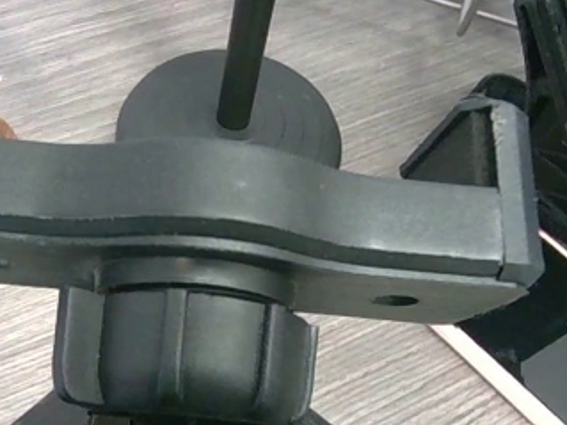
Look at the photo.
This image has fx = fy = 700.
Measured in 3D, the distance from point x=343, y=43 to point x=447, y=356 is 19.3 cm.
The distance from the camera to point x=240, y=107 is 32.5 cm.
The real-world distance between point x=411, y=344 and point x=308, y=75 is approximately 16.2 cm.
